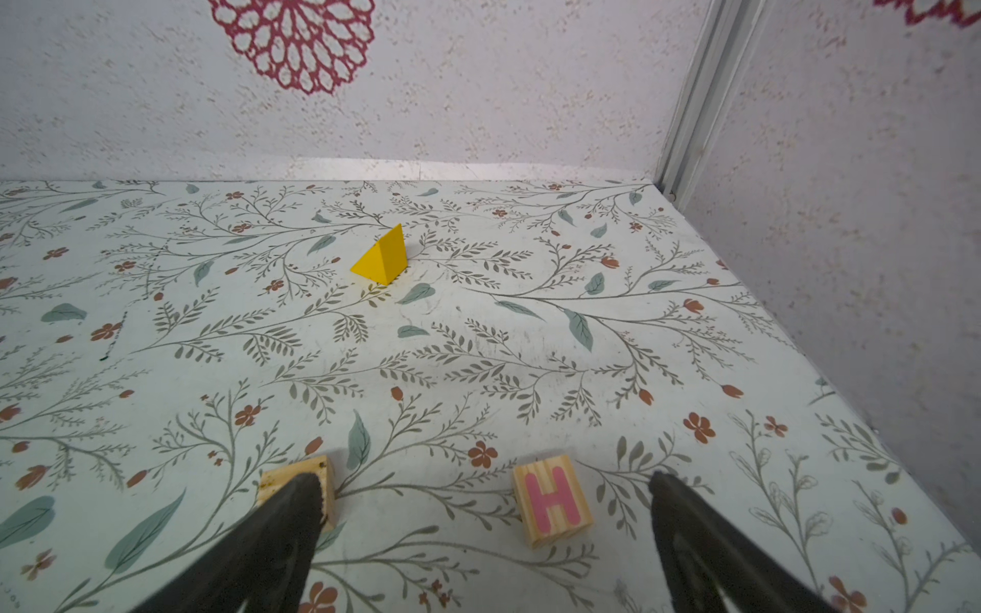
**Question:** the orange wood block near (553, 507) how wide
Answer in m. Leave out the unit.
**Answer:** 0.031

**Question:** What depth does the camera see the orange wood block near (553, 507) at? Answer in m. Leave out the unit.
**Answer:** 0.156

